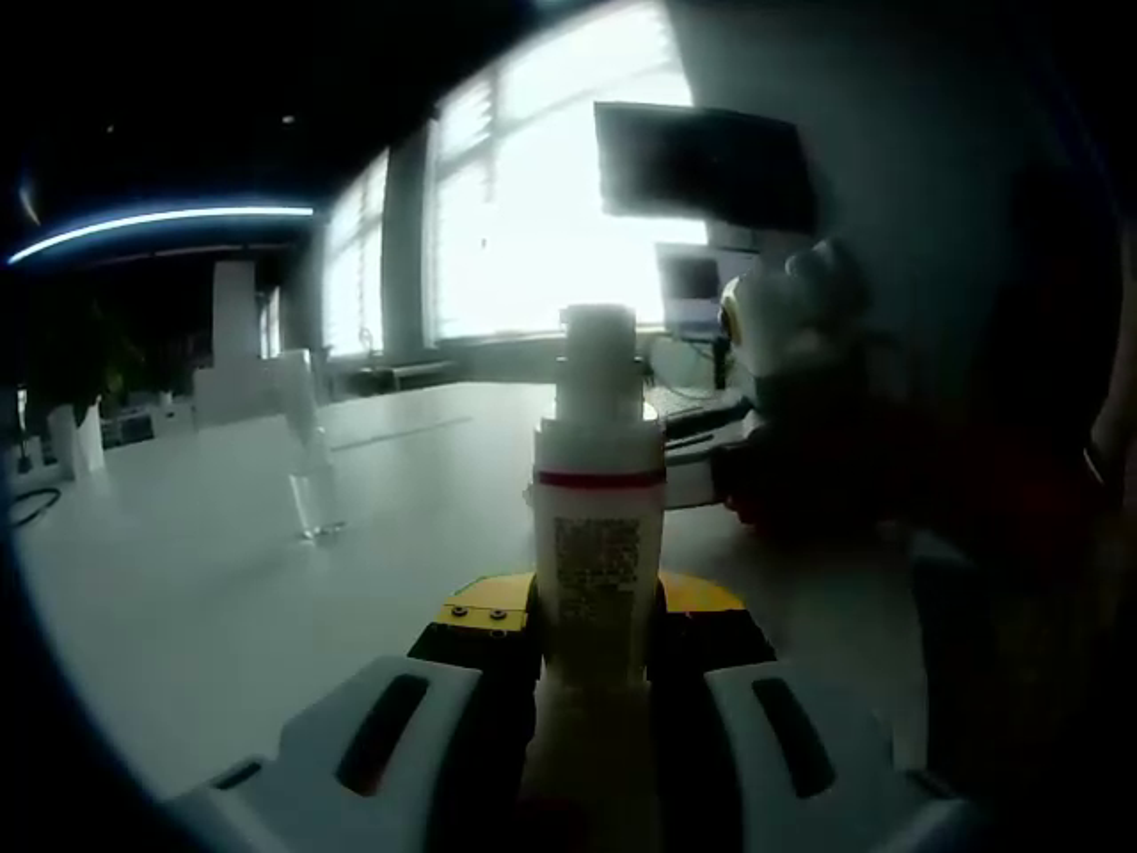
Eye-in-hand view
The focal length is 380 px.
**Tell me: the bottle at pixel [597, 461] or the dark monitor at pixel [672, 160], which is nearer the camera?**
the bottle

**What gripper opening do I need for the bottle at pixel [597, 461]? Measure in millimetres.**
27 mm

